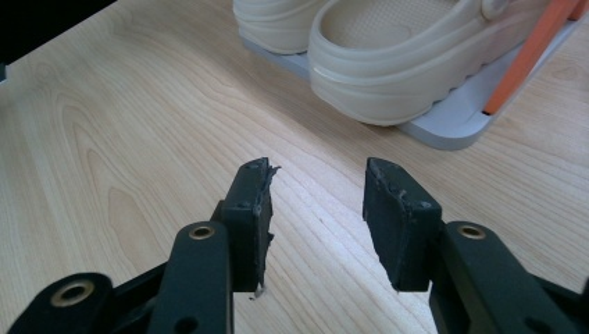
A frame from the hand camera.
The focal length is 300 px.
Operator: How far is the clogs at pixel x=389, y=63 from where the picture was taken in cm? A rough figure will do.
Robot: 16 centimetres.
Operator: Please tell me the depth of point x=34, y=50 as seen from the camera. In cm, please. A rough figure will do.
Robot: 41 centimetres.
